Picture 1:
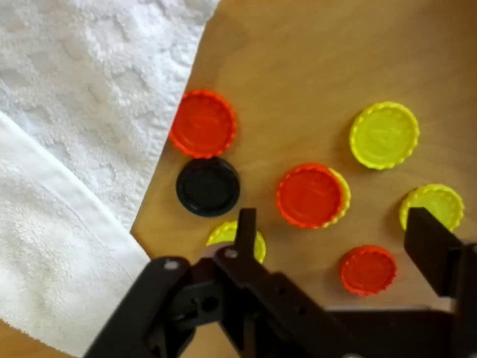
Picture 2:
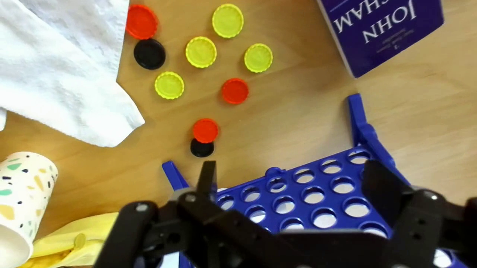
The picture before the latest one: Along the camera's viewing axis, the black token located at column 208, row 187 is 18.3 centimetres out.
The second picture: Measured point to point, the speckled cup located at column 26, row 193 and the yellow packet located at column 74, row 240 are 13.0 centimetres apart.
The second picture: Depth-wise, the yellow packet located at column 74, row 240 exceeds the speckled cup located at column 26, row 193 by 9.6 centimetres.
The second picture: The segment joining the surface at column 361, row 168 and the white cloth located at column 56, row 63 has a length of 34.1 centimetres.
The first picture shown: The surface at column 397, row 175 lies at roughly 18.0 centimetres from the camera.
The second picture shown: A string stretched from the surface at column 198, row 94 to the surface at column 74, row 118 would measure 14.0 centimetres.
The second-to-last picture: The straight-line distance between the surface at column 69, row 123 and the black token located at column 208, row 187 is 6.9 centimetres.
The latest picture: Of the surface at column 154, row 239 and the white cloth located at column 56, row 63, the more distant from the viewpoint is the white cloth located at column 56, row 63.
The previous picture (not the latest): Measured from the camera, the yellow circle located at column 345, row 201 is 17.5 centimetres away.
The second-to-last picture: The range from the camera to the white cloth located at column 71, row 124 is 17.1 centimetres.
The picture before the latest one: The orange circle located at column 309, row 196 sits 18.1 centimetres from the camera.
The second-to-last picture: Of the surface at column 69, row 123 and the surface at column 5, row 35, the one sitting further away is the surface at column 69, row 123.
